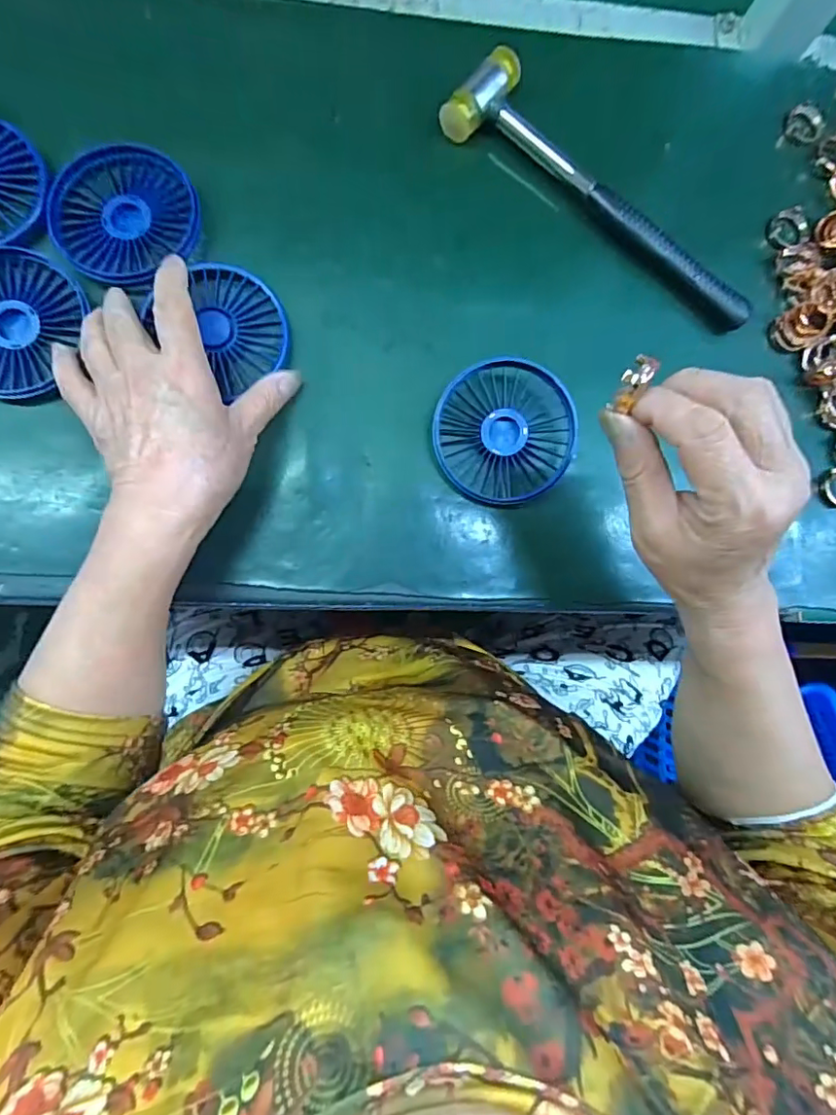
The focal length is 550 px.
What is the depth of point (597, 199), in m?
0.36
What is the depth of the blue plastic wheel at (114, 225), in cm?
33.8
